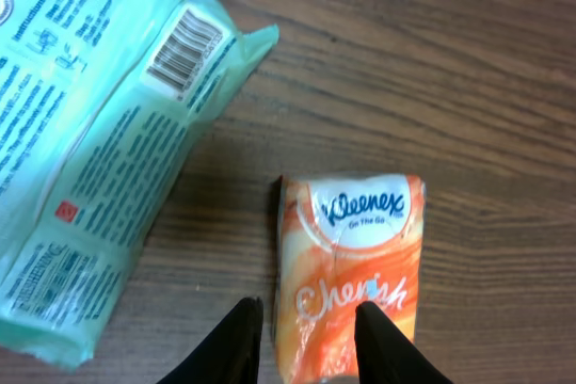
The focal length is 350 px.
1. How wide is the barcode at pixel (194,36) from the gripper's point of view?
Approx. 13 mm
2. wondering how long the barcode at pixel (194,36) is
Approx. 23 mm
3. Distance from the teal plastic packet at pixel (109,76) to the orange packet at pixel (351,223)?
Approx. 86 mm
